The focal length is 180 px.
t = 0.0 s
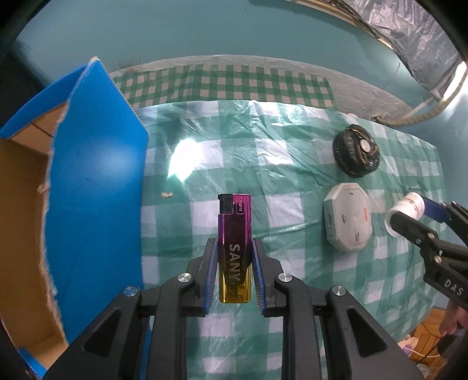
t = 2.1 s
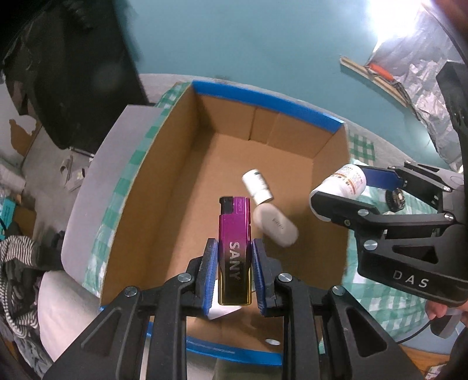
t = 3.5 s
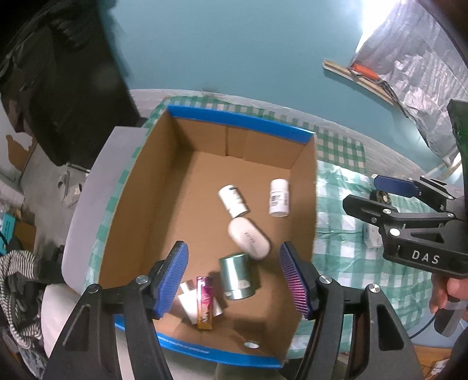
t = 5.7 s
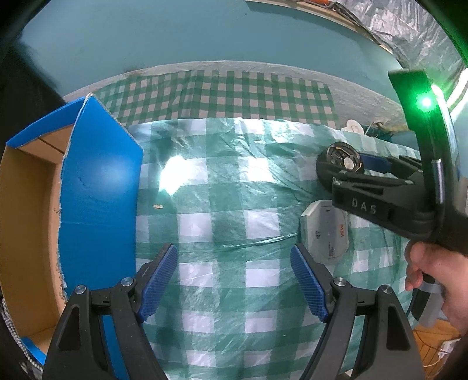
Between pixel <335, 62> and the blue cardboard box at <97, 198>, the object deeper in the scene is pixel <335, 62>.
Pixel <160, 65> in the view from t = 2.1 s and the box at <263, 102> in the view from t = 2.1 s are 86.3 cm apart.
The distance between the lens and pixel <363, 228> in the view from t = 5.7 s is 18.2 cm.
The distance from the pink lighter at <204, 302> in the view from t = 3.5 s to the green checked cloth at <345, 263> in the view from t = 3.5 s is 25.3 cm.
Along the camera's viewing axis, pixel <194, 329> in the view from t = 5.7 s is 15.6 cm out.
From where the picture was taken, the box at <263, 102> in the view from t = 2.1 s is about 21.5 cm away.
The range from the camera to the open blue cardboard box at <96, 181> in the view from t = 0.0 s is 8.4 cm.
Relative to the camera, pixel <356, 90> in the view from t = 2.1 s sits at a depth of 54.0 cm.
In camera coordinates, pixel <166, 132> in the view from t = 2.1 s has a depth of 19.2 cm.
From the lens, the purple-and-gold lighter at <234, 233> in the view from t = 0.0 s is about 11.6 cm away.
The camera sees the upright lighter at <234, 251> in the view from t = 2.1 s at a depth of 11.6 cm.
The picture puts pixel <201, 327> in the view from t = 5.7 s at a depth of 15.7 cm.
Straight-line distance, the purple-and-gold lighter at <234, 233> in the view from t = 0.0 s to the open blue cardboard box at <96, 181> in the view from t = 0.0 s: 9.5 cm.
